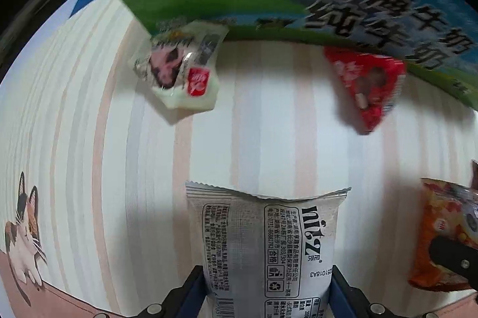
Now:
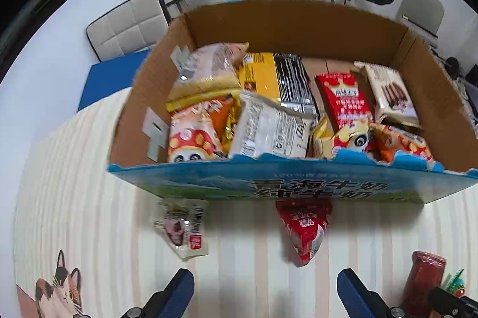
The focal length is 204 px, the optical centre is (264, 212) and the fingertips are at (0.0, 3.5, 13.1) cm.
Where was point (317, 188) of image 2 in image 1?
[396, 19]
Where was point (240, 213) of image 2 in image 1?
[271, 53]
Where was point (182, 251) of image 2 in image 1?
[173, 96]
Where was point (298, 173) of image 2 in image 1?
out of view
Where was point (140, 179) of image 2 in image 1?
out of view
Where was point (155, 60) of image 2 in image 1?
out of view
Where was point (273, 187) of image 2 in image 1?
out of view
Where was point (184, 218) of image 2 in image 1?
[186, 45]
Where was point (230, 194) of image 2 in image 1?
[266, 13]
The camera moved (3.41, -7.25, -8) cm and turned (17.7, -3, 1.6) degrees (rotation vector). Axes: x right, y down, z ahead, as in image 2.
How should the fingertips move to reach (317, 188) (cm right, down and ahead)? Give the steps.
Same point in image 1: (396, 19)
Lens distortion: too large to triangulate
Estimated depth ≈ 16.7 cm
Right of the camera ≈ 4.5 cm
Down from the camera ≈ -2.0 cm
Offset = (right, down, depth) − fingertips = (4.5, -2.0, 16.7) − (0.0, 3.5, 13.1) = (4.5, -5.5, 3.6) cm
Between the fingers? no
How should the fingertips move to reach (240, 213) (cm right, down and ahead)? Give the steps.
Same point in image 1: (271, 53)
Lens distortion: too large to triangulate
Estimated depth ≈ 21.9 cm
Right of the camera = (x − centre x) × depth ÷ focal length = (240 − 264) × 21.9 ÷ 204 = -2.6 cm
Down from the camera = (y − centre y) × depth ÷ focal length = (213 − 212) × 21.9 ÷ 204 = 0.1 cm
Offset = (right, down, depth) − fingertips = (-2.6, 0.1, 21.9) − (0.0, 3.5, 13.1) = (-2.6, -3.4, 8.8) cm
Between the fingers? no
